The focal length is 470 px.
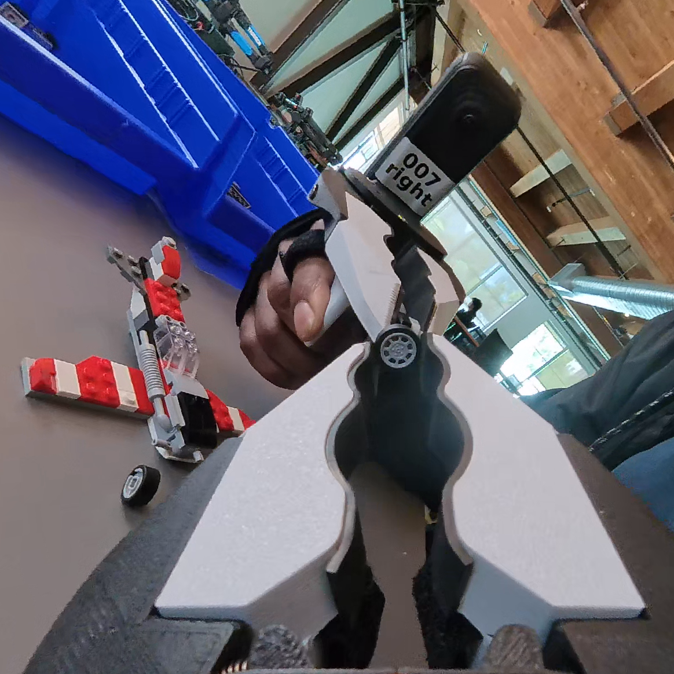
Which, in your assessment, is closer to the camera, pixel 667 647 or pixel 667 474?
pixel 667 647

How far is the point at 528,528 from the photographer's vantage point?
0.068 m

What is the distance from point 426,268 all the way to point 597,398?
25.1 cm

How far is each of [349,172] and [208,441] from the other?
0.151 meters

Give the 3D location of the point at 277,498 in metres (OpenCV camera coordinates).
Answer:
(-0.010, 0.028, 0.080)

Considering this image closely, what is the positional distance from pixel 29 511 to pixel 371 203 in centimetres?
19.1

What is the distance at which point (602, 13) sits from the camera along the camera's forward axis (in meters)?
4.118

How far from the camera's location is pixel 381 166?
0.934 ft

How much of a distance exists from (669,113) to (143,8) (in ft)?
16.712

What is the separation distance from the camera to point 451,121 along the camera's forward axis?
0.838 ft

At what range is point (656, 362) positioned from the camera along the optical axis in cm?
34.0

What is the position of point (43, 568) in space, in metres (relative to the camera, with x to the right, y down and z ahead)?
(-0.083, 0.068, 0.139)

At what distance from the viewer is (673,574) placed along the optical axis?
58 mm

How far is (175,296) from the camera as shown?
0.862 feet

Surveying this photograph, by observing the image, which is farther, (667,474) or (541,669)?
(667,474)

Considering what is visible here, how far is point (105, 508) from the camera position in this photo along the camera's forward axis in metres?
0.170

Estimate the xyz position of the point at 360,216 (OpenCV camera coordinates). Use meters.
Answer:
(0.012, -0.052, 0.214)

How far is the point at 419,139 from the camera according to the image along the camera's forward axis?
26.7 cm

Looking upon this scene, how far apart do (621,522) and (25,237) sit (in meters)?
0.280
